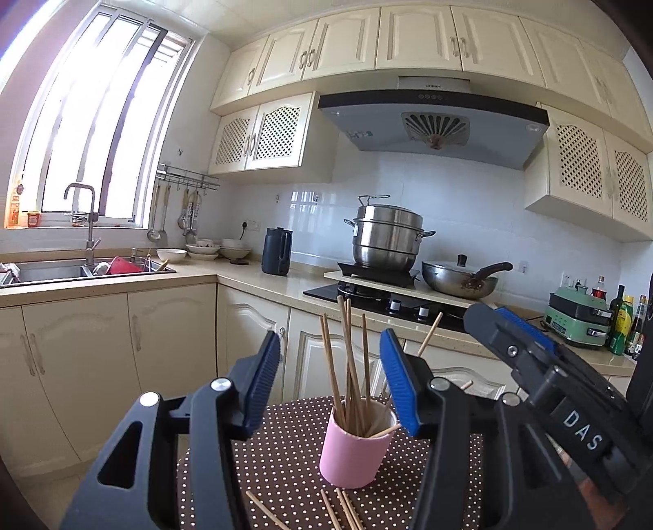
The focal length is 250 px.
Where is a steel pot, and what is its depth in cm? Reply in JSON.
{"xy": [449, 278], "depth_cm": 77.5}
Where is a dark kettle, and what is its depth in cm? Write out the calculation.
Location: (275, 262)
Opposite edges: (263, 249), (290, 252)
Span in pixels = sqrt((290 - 263)**2 + (252 - 249)**2) = 27 px
Real span ~ 13.6 cm
Depth = focal length * real span / span in pixels = 250 * 13.6 / 27 = 125.9 cm
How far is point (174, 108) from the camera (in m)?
1.050
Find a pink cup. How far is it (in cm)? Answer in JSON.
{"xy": [350, 460], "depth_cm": 22.8}
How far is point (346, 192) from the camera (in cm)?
136.0
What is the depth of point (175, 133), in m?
1.120
